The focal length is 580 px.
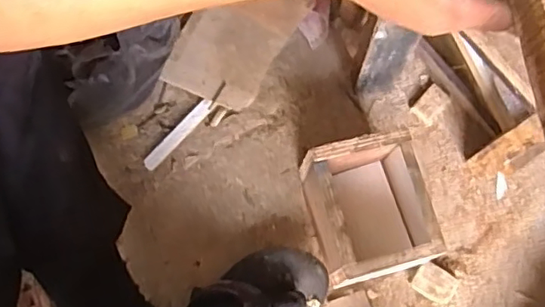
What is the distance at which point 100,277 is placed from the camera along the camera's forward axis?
24.13 inches

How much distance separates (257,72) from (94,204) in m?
0.306

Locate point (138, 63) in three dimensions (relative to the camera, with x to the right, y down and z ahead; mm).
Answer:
(-163, -110, 707)

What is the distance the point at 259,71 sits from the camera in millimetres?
807

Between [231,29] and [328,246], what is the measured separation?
1.183ft

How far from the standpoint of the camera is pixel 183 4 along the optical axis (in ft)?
1.067

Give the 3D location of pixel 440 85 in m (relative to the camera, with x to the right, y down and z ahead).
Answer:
(0.241, -0.098, 0.832)

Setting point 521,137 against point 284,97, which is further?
point 284,97

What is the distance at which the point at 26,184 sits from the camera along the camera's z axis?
573 mm

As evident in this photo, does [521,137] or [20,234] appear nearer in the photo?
[20,234]

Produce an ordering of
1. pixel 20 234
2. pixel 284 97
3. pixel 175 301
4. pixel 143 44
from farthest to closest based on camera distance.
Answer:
pixel 284 97 > pixel 175 301 > pixel 143 44 > pixel 20 234

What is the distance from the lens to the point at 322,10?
2.765ft

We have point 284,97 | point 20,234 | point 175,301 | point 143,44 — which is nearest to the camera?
point 20,234

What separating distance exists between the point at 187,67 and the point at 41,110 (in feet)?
0.896

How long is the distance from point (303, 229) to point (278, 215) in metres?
0.039

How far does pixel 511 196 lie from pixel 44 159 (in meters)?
0.598

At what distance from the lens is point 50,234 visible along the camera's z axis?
1.953 feet

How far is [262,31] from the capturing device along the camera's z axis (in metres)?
0.847

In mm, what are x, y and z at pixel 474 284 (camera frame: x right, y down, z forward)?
(262, 170, 753)

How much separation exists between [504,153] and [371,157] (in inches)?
6.33

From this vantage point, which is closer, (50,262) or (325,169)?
(50,262)

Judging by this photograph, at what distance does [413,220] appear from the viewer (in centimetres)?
68.5

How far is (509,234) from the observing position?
30.67 inches
